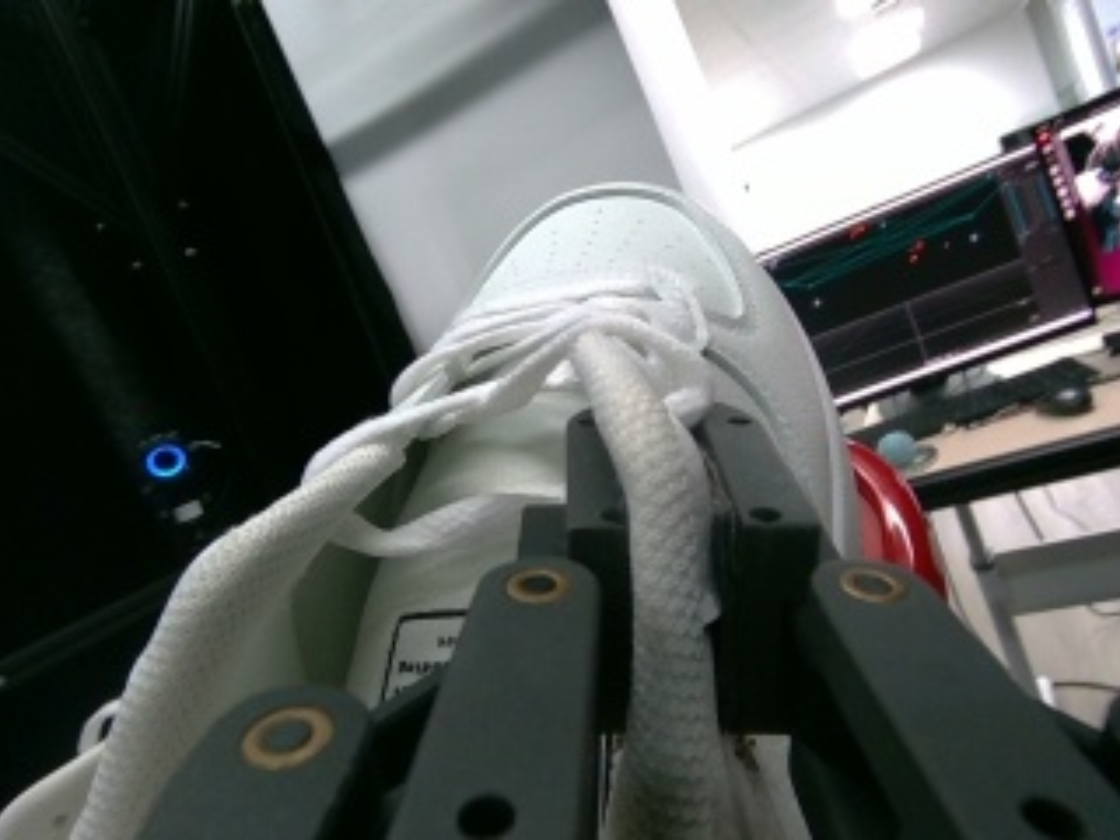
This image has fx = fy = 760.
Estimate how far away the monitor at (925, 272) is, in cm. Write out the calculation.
Physical size: about 34.4 cm
Opposite edges: (896, 201), (963, 366)
Size in the image = sqrt((963 - 896)^2 + (366 - 201)^2) = 178 px
Distance from the camera = focal length * physical size / size in the image = 760 * 34.4 / 178 = 146.9 cm
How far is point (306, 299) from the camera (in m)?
1.39
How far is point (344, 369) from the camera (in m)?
1.41
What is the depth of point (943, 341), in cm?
146.7
